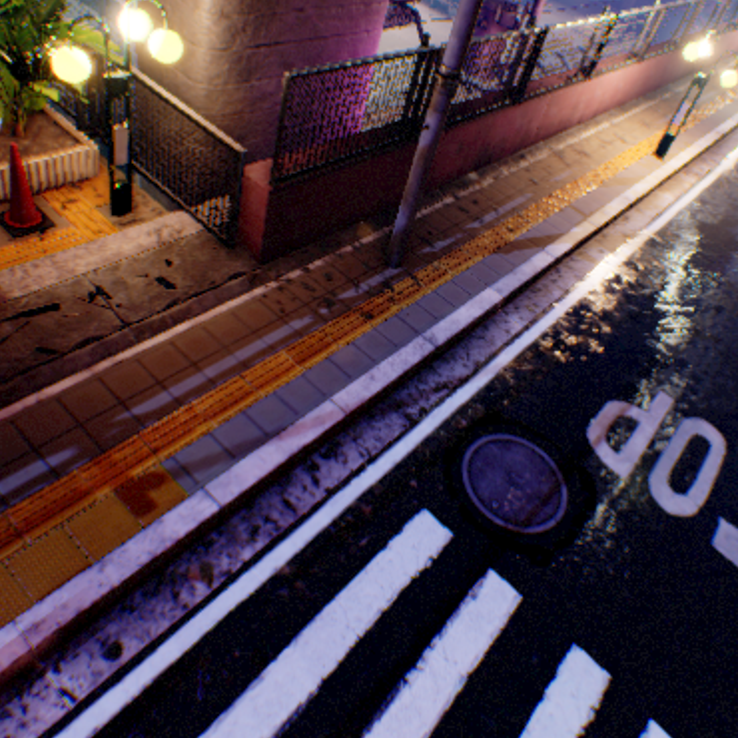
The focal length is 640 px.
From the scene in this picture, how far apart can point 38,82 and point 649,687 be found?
25.8 feet

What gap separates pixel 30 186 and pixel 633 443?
256 inches

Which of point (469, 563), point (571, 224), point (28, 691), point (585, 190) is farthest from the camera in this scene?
point (585, 190)

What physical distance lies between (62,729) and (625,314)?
715 cm

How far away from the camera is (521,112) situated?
30.8ft

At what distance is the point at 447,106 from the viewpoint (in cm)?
597

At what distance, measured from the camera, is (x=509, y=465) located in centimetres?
620

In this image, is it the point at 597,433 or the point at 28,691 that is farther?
the point at 597,433

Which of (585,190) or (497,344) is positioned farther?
(585,190)

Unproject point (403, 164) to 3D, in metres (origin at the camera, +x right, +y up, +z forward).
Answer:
(0.45, 2.61, 7.77)

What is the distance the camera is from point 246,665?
467cm

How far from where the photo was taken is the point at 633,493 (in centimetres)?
628

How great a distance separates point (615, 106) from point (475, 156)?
5.66 m

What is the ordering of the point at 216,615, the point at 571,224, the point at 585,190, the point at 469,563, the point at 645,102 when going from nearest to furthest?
the point at 216,615
the point at 469,563
the point at 571,224
the point at 585,190
the point at 645,102

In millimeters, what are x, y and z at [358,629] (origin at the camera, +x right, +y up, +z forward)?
(-49, -1840, 4950)

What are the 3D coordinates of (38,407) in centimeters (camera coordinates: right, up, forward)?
(-257, -26, 537)

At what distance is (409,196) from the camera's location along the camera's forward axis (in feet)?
22.1

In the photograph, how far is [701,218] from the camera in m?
10.7

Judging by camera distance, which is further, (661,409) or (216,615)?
(661,409)

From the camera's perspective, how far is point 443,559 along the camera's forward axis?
544 centimetres

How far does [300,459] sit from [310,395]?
591 mm

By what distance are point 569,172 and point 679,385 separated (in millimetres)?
4522

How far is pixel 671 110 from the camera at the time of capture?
44.8ft
